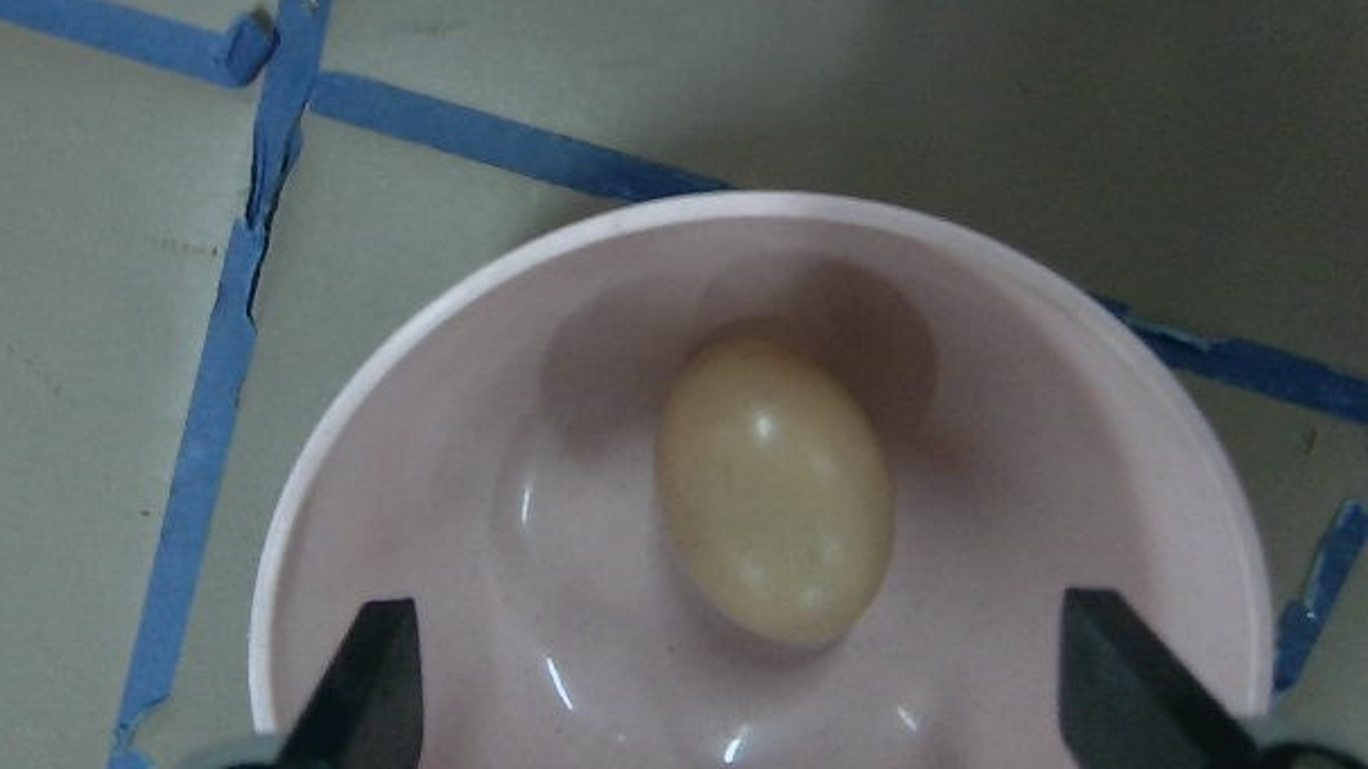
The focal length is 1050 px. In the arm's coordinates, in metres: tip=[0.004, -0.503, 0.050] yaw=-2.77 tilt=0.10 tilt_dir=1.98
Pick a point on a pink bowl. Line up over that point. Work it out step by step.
Pink bowl: pixel (471, 480)
Going straight down, the gripper lands at: (723, 569)
Error right in the picture: about -0.045 m
Error up in the picture: about 0.009 m
Picture right, in the arm's axes = (cos(yaw), sin(yaw)) = (cos(-2.77), sin(-2.77)) = (-0.932, -0.363)
Picture up, in the arm's axes = (-sin(yaw), cos(yaw)) = (0.363, -0.932)
Move = error right * picture right + error up * picture up = -0.045 * (-0.932, -0.363) + 0.009 * (0.363, -0.932) = (0.045, 0.008) m
Target = tip + move = (0.004, -0.503) + (0.045, 0.008) = (0.049, -0.495) m
Distance to move = sqrt(0.045^2 + 0.008^2) = 0.046 m
Lined up before moving (within 0.02 m)? 0.046 >= 0.02, so no
